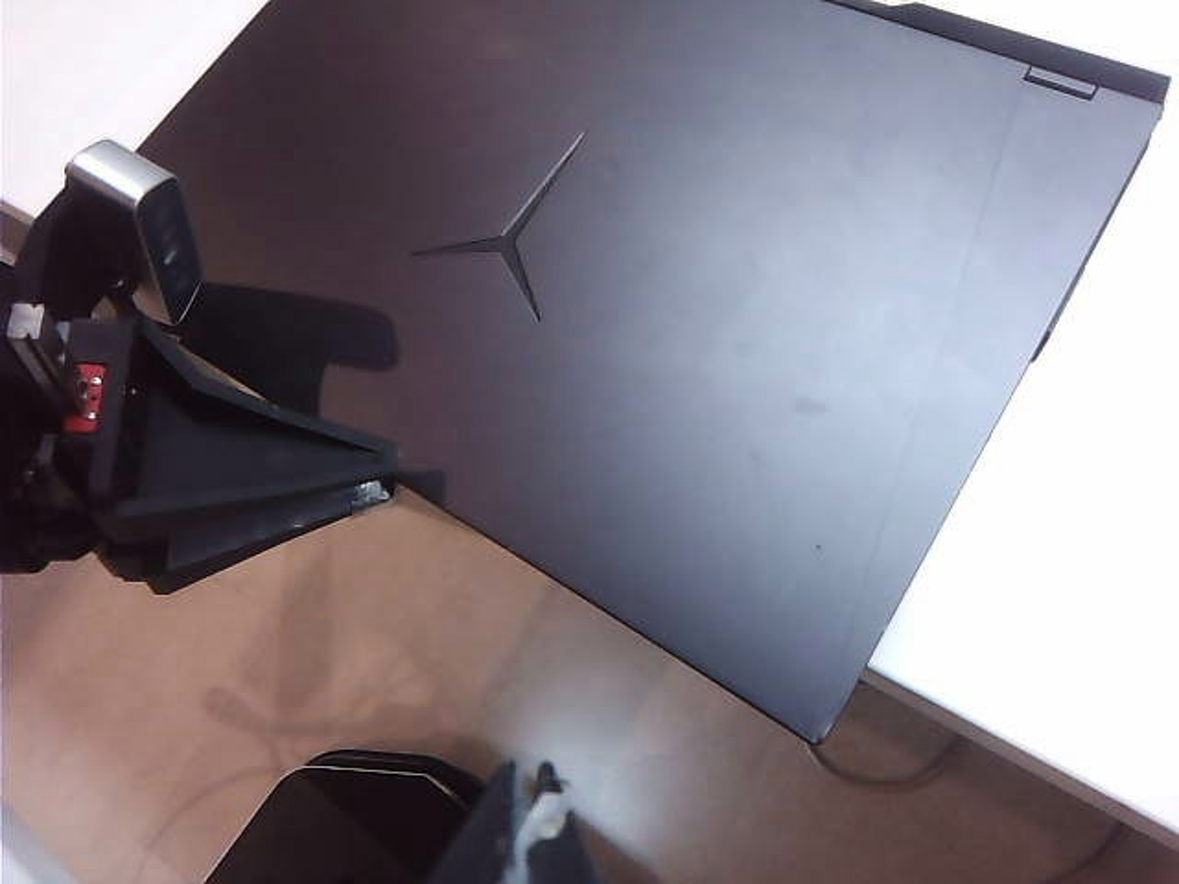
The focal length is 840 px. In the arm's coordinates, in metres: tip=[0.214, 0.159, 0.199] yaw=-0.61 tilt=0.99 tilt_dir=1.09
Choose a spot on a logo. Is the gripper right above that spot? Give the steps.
Logo: pixel (505, 244)
Going straight down, the gripper lands at: (758, 820)
Gap right in the picture ≈ -0.062 m
Gap up in the picture ≈ 0.192 m
Picture right, in the arm's axes = (cos(yaw), sin(yaw)) = (cos(-0.61), sin(-0.61)) = (0.820, -0.573)
Picture up, in the arm's axes = (-sin(yaw), cos(yaw)) = (0.573, 0.820)
Move = gap right × picture right + gap up × picture up = -0.062 × (0.820, -0.573) + 0.192 × (0.573, 0.820) = (0.059, 0.193) m
Target = tip + move = (0.214, 0.159) + (0.059, 0.193) = (0.273, 0.352) m
Length of the move = √(0.059² + 0.193²) = 0.202 m
Lined up (within 0.02 m)? 0.202 ≥ 0.02, so no
